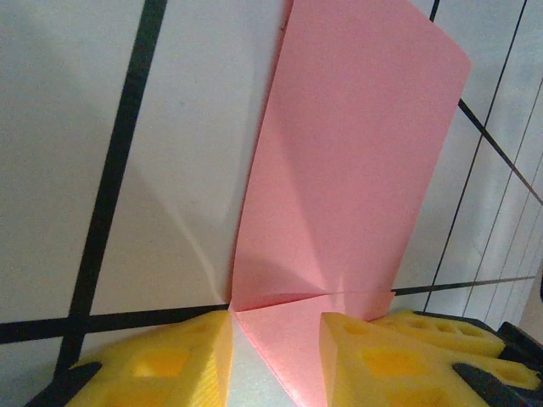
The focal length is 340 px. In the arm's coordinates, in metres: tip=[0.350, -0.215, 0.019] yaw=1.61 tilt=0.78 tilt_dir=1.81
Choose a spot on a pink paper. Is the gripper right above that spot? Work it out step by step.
Pink paper: pixel (282, 331)
Going straight down, the gripper lands at: (252, 312)
Offset right in the image ≈ 0.011 m
Offset up in the image ≈ -0.013 m
Image right, in the arm's axes = (cos(yaw), sin(yaw)) = (cos(1.61), sin(1.61)) = (-0.039, 0.999)
Image up, in the arm's axes = (-sin(yaw), cos(yaw)) = (-0.999, -0.039)
Move = offset right × image right + offset up × image up = 0.011 × (-0.039, 0.999) + (-0.013) × (-0.999, -0.039) = (0.013, 0.011) m
Target = tip + move = (0.350, -0.215) + (0.013, 0.011) = (0.363, -0.204) m
Length of the move = √(0.013² + 0.011²) = 0.017 m
Lined up (within 0.02 m)? 0.017 < 0.02, so yes
